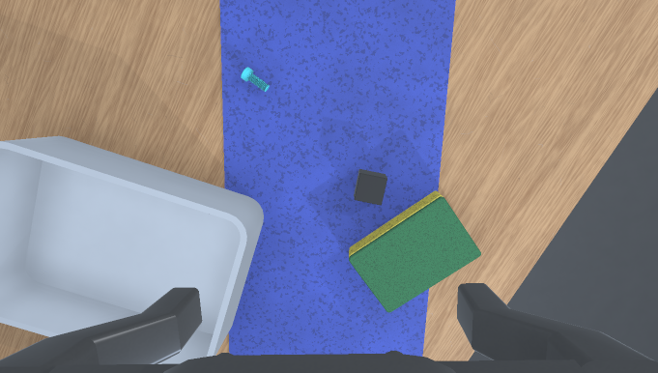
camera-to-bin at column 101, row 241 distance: 420 mm.
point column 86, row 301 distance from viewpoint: 427 mm.
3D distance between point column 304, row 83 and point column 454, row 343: 323 mm.
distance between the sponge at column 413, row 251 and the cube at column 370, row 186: 76 mm.
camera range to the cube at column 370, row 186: 367 mm.
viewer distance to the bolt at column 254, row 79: 372 mm.
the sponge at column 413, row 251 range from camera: 372 mm.
